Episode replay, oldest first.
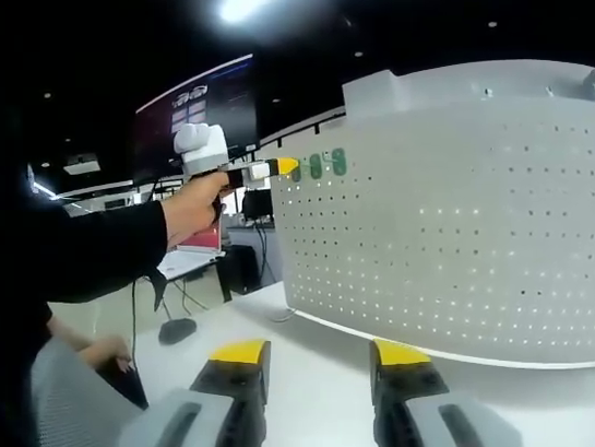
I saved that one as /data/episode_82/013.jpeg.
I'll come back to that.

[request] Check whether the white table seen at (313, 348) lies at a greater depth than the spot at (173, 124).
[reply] No
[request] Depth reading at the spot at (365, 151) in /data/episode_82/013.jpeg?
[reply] 32.6 centimeters
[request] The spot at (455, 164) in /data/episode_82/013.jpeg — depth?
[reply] 23.3 centimeters
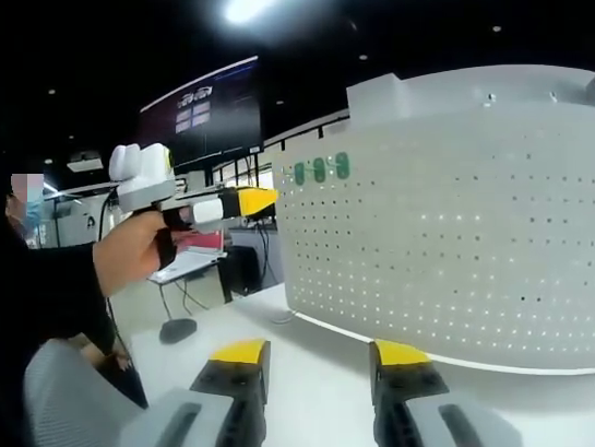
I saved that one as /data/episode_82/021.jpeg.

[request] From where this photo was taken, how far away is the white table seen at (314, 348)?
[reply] 38.0 centimeters
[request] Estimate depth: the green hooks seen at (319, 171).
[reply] 40.3 centimeters
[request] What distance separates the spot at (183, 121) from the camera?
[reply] 70.0 centimeters
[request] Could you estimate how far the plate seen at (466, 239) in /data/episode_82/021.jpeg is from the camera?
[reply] 23.6 centimeters
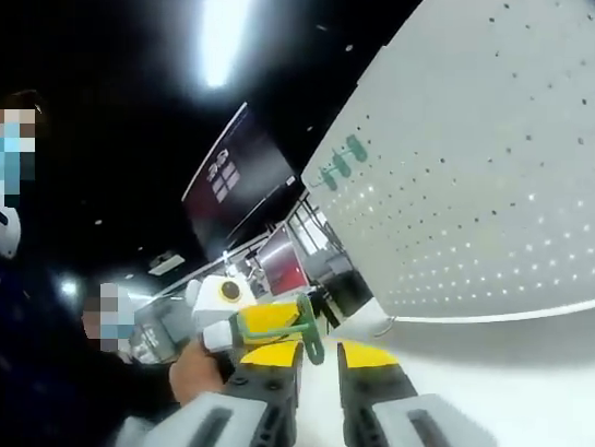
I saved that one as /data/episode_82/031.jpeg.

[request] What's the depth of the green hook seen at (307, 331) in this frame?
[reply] 12.5 centimeters
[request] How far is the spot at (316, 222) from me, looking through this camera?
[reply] 511.2 centimeters
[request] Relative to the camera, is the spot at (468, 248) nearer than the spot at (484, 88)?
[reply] No
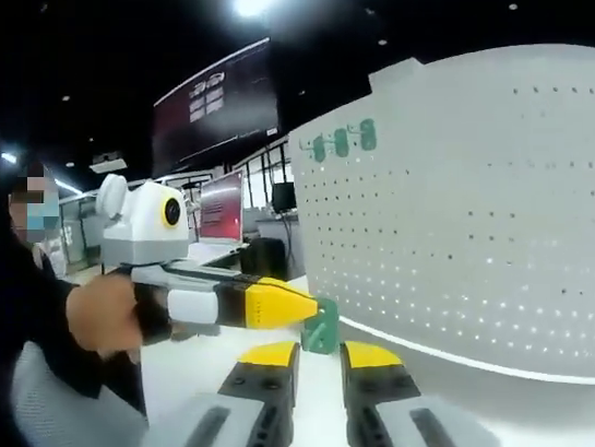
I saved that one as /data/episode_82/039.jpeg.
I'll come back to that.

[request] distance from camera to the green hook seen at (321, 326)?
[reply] 14.2 centimeters
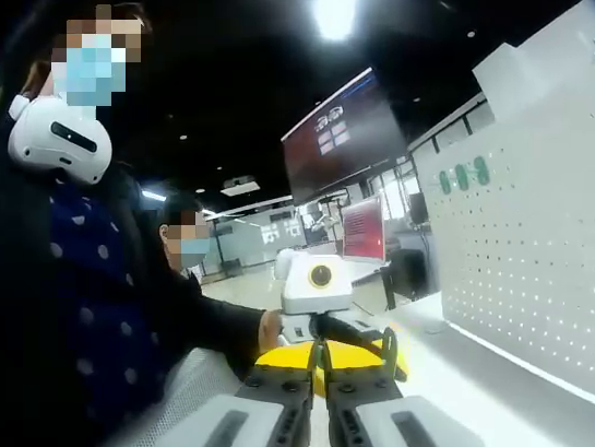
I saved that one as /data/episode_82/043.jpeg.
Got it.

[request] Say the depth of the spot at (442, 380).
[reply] 25.3 centimeters
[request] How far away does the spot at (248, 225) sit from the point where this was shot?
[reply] 504.7 centimeters
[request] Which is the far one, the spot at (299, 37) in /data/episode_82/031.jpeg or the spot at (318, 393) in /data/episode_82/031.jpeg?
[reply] The spot at (299, 37) in /data/episode_82/031.jpeg
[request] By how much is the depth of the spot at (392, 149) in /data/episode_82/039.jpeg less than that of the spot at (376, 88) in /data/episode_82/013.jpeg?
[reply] 222.3 centimeters
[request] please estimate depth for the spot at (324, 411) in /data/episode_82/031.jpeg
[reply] 26.8 centimeters
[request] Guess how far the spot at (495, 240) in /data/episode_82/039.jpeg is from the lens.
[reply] 17.8 centimeters
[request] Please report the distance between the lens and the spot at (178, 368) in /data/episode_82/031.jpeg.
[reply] 20.0 centimeters
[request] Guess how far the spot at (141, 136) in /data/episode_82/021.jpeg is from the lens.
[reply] 76.2 centimeters
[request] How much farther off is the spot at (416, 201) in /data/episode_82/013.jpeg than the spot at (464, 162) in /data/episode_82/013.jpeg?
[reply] 5.8 centimeters
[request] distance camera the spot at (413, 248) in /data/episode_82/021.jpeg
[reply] 29.6 centimeters
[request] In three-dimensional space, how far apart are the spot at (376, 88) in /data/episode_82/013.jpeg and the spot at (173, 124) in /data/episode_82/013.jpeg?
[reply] 268.4 centimeters
